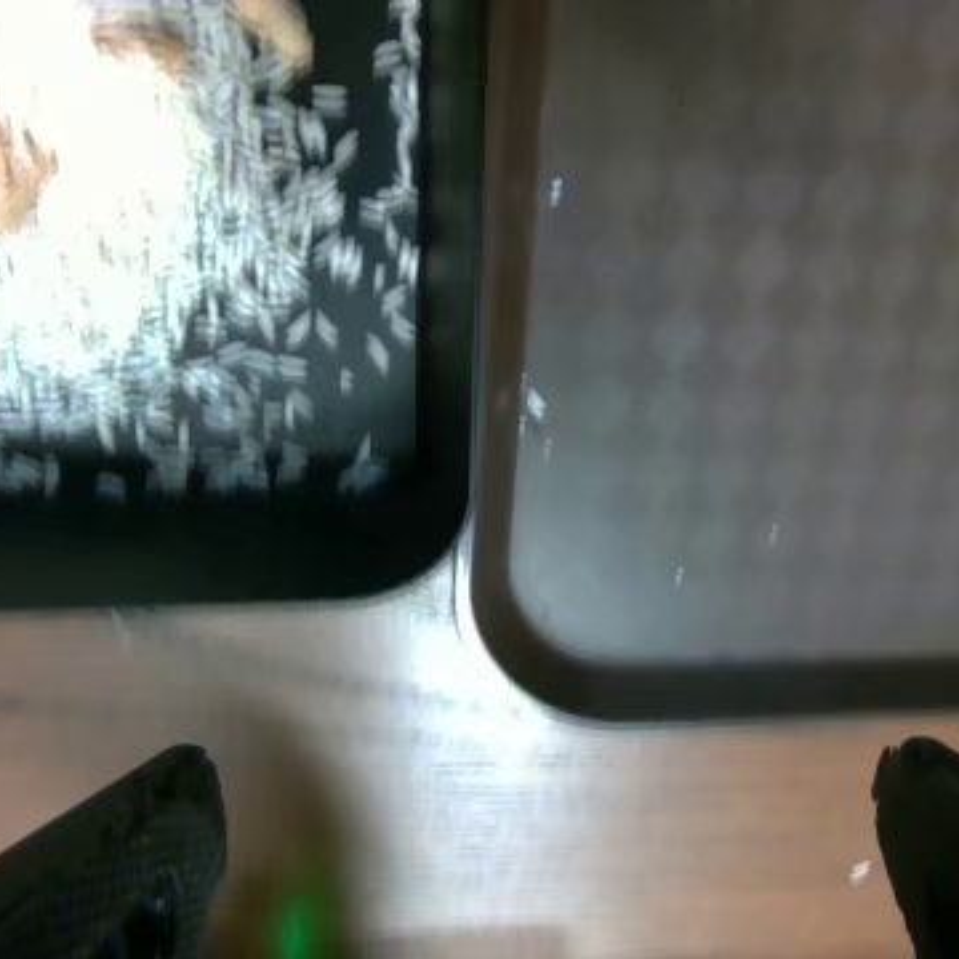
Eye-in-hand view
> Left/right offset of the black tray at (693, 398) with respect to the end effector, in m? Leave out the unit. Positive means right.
0.038
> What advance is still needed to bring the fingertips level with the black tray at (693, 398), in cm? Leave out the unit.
13.3
